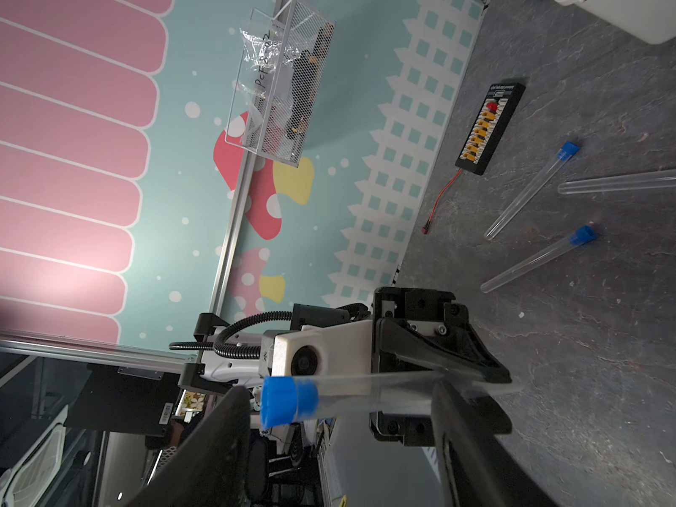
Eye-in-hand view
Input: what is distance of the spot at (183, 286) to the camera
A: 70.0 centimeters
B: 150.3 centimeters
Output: A: 70.0 centimeters
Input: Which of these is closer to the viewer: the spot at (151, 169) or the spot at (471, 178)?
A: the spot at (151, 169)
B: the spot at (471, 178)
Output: B: the spot at (471, 178)
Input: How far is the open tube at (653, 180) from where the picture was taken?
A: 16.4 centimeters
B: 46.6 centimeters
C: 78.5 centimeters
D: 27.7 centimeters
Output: D: 27.7 centimeters
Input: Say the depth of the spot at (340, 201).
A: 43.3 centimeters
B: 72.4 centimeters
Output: B: 72.4 centimeters
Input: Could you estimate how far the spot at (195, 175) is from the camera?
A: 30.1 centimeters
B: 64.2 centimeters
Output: B: 64.2 centimeters
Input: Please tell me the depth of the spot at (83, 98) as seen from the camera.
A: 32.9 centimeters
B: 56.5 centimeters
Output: B: 56.5 centimeters
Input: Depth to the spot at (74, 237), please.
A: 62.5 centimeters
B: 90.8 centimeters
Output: A: 62.5 centimeters
